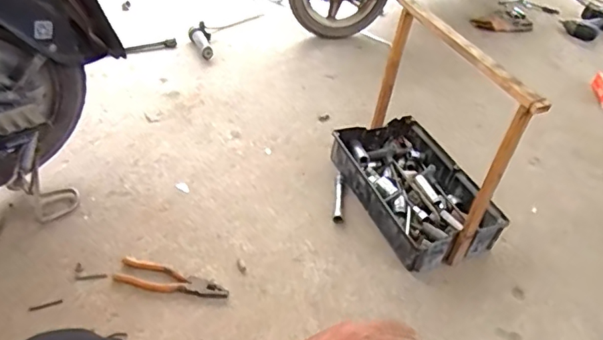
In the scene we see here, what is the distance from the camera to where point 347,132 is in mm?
1063

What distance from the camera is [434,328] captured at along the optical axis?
0.83m

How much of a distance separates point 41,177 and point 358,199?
0.60 meters

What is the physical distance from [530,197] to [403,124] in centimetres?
30.8

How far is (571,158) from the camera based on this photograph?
1171mm

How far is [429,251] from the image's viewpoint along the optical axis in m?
0.87

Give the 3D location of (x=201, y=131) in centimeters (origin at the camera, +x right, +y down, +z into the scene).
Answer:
(-22.2, -8.5, 111.2)

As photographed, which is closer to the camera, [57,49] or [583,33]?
[57,49]

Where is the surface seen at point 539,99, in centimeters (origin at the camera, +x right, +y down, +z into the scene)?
(33.9, -10.0, 71.1)

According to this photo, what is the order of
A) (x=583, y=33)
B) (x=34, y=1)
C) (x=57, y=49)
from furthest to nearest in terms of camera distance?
(x=583, y=33), (x=57, y=49), (x=34, y=1)

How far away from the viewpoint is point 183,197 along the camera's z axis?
959mm

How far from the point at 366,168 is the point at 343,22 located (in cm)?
60.3

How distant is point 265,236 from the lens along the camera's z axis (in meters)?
0.92

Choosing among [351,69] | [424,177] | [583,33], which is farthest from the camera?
[583,33]

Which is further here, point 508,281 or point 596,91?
point 596,91

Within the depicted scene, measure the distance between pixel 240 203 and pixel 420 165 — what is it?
0.40 m

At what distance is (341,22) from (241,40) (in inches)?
11.72

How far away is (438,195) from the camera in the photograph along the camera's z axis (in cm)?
100.5

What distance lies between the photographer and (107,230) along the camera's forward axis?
889 millimetres

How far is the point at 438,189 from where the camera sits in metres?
1.02

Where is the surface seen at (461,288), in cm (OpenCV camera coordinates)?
(28.2, 20.8, 88.2)

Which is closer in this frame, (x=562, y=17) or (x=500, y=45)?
(x=500, y=45)

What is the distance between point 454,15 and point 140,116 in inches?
41.22
